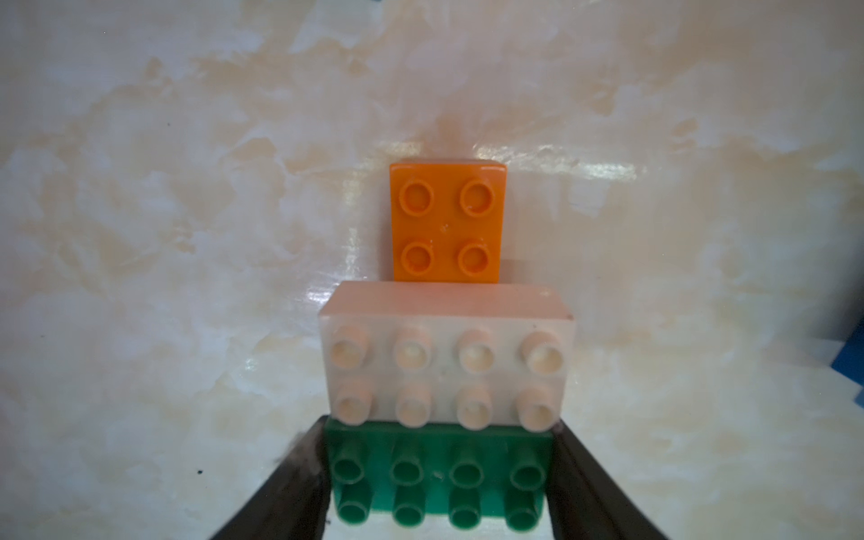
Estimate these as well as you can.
Operator: Move the jaws to point at the small orange lego brick near 445,197: how far each way, in centimeters? Reply in plain English.
Robot: The offset is 0.3 cm to the right and 6.8 cm up.
Operator: What's the fingertip-to-target distance if the target is the green brick near 445,469, in centimeters? Reply in plain English.
Robot: The fingertips are 2.1 cm from the green brick near 445,469.
Operator: What is the projected distance from the fingertips to the small orange lego brick near 445,197 along the approach direction, in centimeters? Reply in plain English.
Robot: About 0.9 cm.
